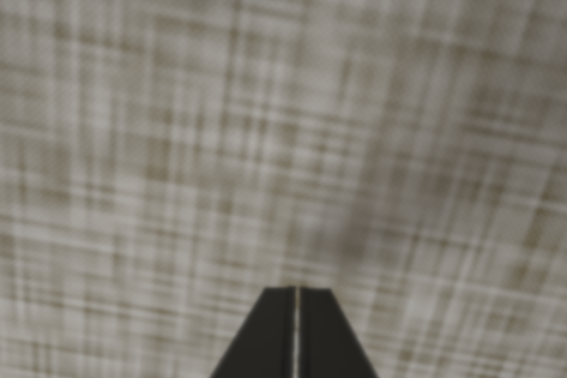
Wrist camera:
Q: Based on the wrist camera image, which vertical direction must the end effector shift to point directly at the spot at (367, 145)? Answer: Up.
